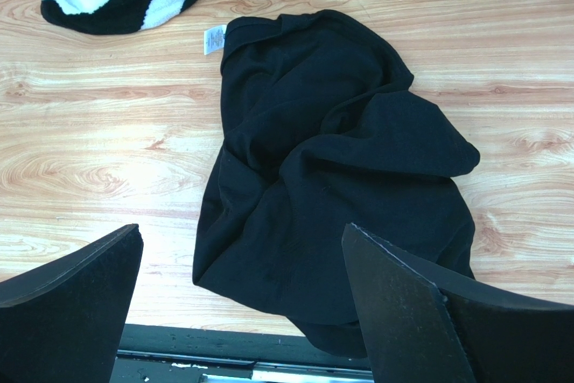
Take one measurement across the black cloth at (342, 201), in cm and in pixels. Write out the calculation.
True span ≈ 32.9 cm
Edges: (321, 349), (367, 29)
Span in the image = sqrt((367 - 321)^2 + (349 - 29)^2) = 323 px
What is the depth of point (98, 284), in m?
0.11
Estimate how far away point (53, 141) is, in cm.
41.6
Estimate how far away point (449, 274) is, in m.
0.09
